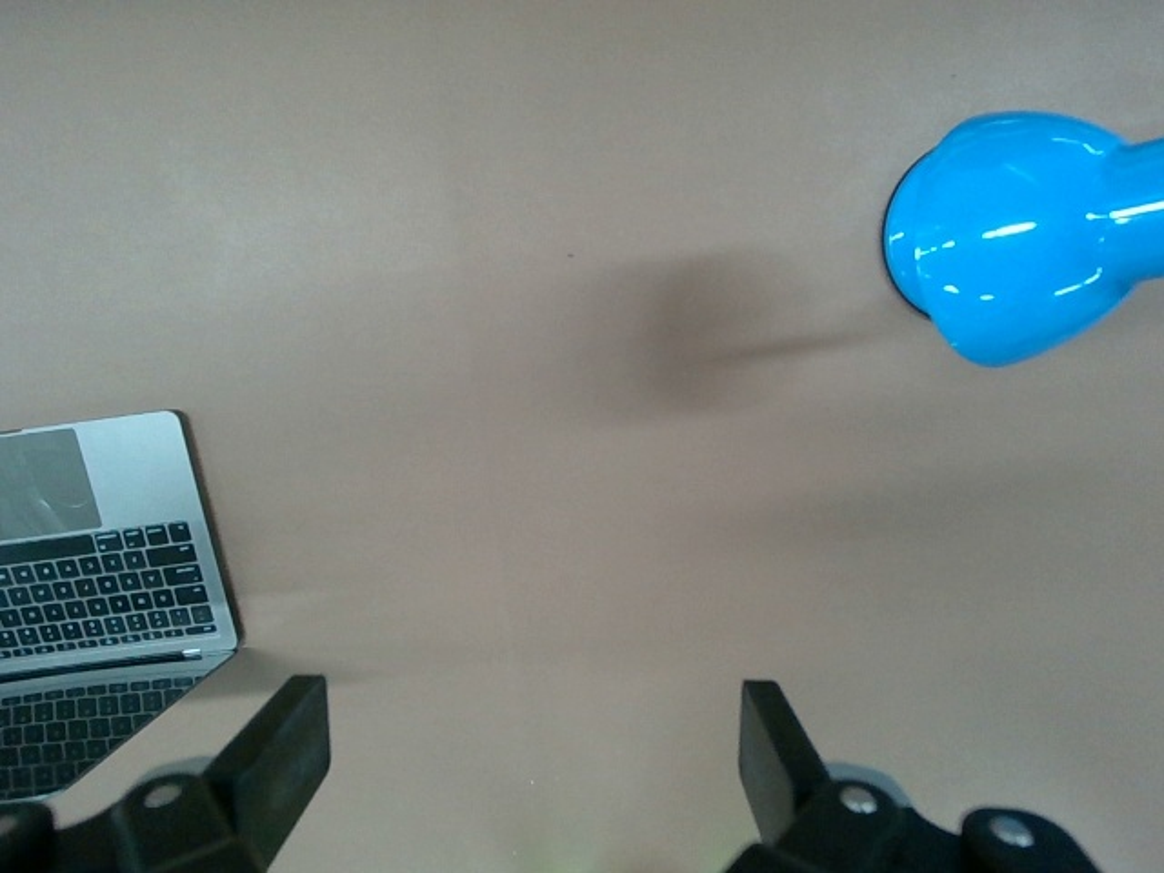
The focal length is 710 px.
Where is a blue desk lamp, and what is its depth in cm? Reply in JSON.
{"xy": [1024, 226], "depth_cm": 29.9}
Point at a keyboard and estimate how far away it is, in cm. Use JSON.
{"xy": [79, 592], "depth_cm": 58.7}
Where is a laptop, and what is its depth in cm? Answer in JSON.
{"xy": [115, 604], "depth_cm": 59.0}
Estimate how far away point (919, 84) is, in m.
0.524
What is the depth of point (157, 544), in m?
0.579
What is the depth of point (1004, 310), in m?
0.314
